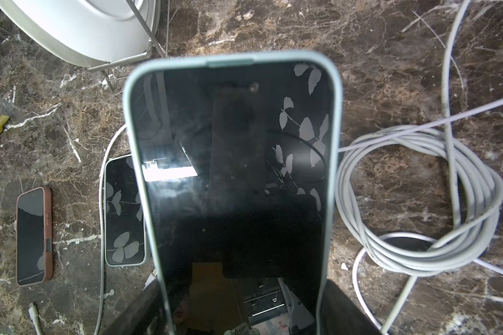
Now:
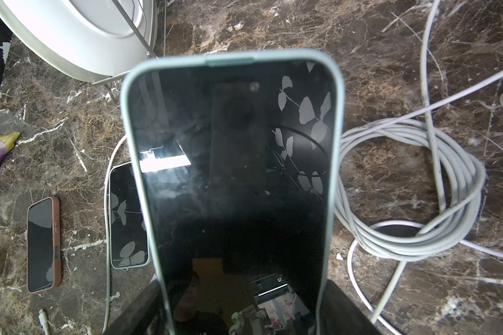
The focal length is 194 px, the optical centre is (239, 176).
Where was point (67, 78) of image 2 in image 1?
[60, 61]
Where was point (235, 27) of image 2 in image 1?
[244, 17]
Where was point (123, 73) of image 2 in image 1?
[122, 60]
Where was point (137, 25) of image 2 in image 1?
[138, 7]
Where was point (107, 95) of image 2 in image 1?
[104, 81]
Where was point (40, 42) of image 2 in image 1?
[30, 21]
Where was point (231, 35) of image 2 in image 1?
[240, 25]
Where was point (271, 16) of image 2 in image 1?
[283, 7]
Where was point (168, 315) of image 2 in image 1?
on the gripper
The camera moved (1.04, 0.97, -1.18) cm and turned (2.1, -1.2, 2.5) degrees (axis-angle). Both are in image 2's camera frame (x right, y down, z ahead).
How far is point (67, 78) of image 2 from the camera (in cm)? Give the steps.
Match in image 1: (60, 61)
Lens distortion: small, but non-square pixels can throw off triangulation
Depth by eye: about 41.3 cm
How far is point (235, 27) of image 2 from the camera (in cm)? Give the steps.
Match in image 1: (244, 17)
Lens distortion: small, but non-square pixels can throw off triangulation
Depth by eye: about 30.0 cm
